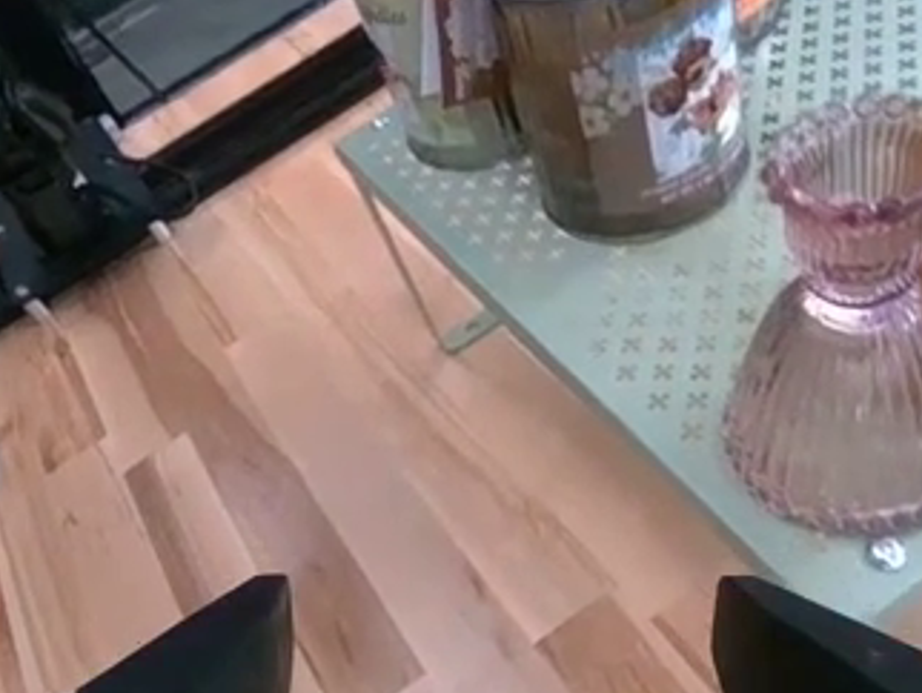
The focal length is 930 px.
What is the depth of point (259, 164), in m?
0.717
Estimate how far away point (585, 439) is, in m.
0.451
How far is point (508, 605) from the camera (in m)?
0.409
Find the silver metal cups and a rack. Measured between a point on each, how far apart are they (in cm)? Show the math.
Silver metal cups: at (602, 64), depth ≈ 27.3 cm
Rack: at (702, 322), depth ≈ 29.0 cm
Difference across the image ≈ 8.1 cm
Depth difference = 29.0 - 27.3 = 1.7 cm
Total distance = √(difference across the image² + depth difference²) = √(8.1² + 1.7²) = 8.3 cm
